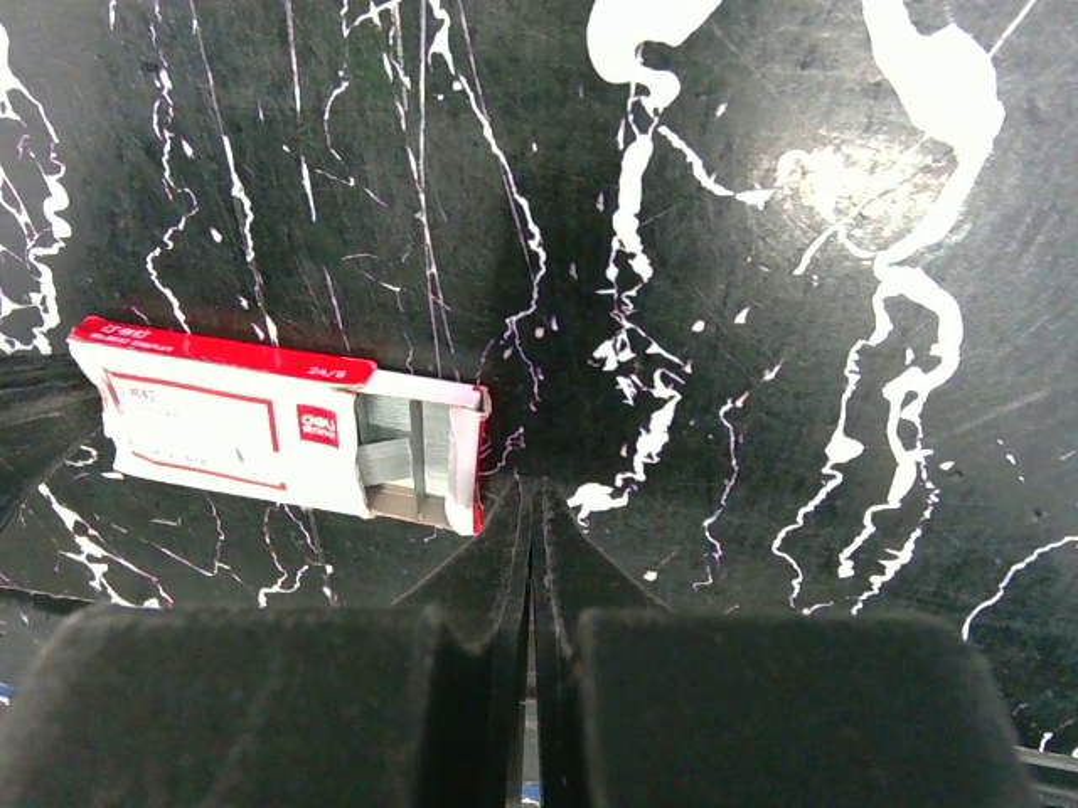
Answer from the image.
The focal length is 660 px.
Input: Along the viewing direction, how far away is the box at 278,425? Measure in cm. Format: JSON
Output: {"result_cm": 14.6}
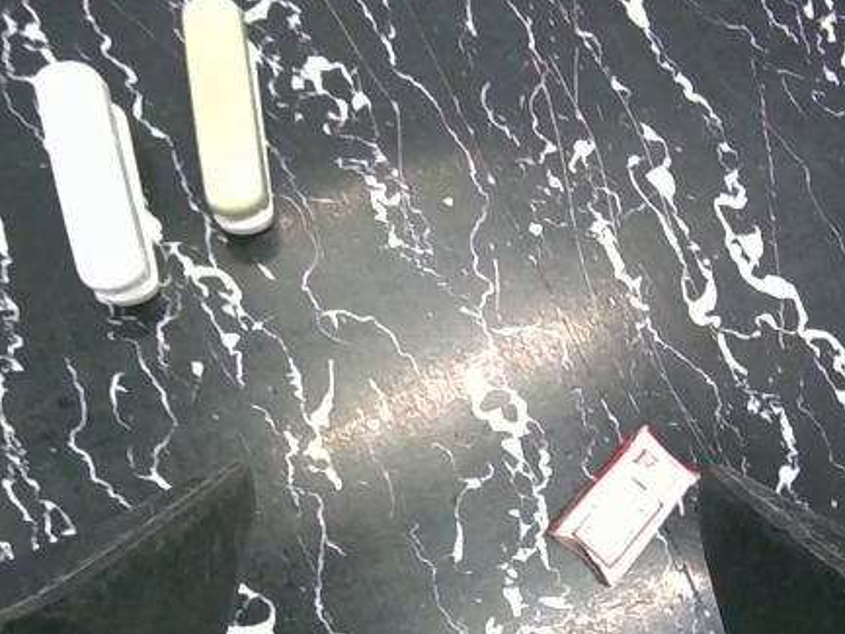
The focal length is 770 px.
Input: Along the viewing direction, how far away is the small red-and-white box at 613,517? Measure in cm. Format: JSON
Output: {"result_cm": 37.8}
